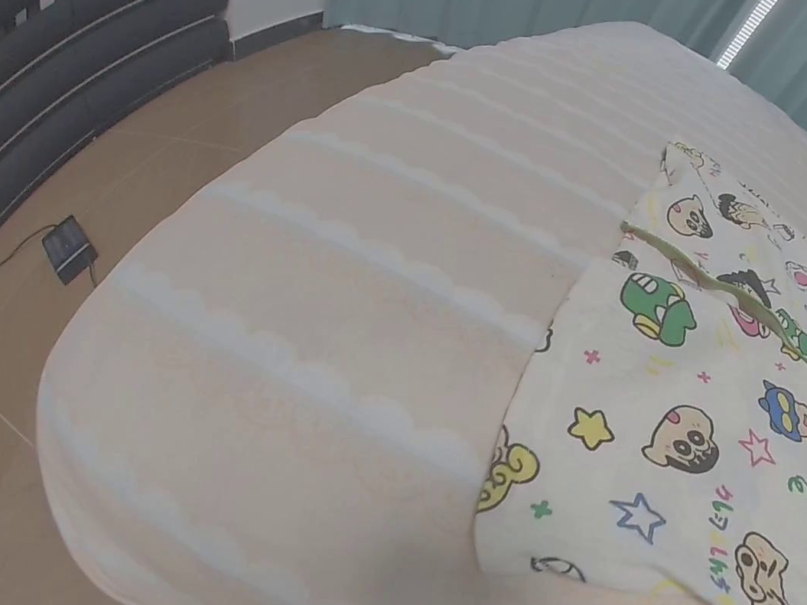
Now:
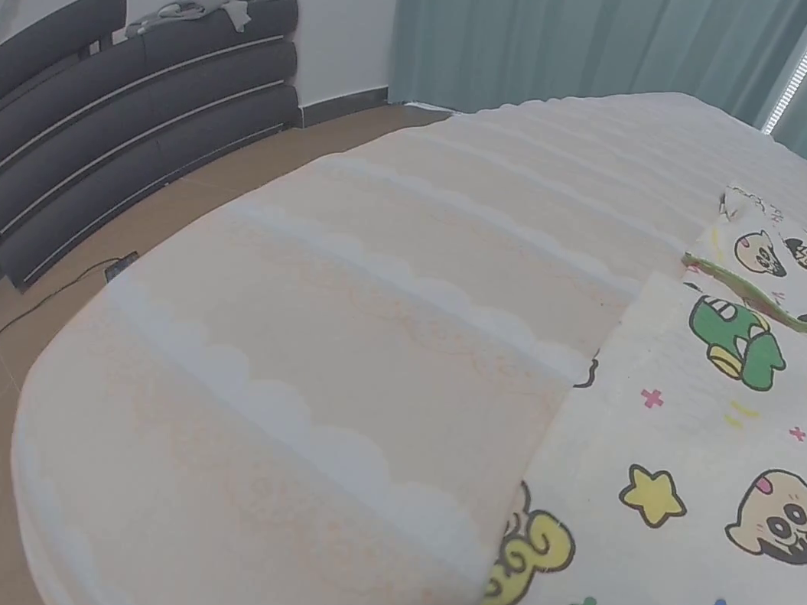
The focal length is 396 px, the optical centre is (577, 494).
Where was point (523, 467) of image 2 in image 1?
[503, 414]
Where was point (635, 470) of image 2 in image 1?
[578, 410]
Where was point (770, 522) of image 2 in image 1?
[676, 444]
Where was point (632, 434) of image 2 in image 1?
[577, 385]
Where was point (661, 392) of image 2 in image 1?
[598, 352]
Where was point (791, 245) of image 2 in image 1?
[724, 201]
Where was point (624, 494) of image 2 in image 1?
[571, 428]
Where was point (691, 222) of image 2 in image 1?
[634, 184]
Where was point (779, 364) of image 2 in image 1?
[691, 325]
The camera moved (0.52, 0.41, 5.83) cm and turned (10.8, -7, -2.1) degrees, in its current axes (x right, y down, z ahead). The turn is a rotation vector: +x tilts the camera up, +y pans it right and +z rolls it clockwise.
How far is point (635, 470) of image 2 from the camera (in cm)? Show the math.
In image 1: (578, 410)
Lens distortion: small
Corrected for the turn = (578, 410) rotated by (-10.8, 7, 2.1) degrees = (628, 487)
Parallax in y = 487 - 470 = 17 px
Pixels from centre = 487 - 494 = -7 px
Depth = (focal length × move down - pixels from centre × move ahead) / parallax = (396 × 0.41 - (-7) × 5.83) / 17 = (162.36 - (-40.81)) / 17 = 203.17 / 17 = 12.0 cm
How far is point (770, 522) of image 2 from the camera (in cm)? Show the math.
In image 1: (676, 444)
Lens distortion: too large to triangulate
Depth by eye ≈ 13.2 cm
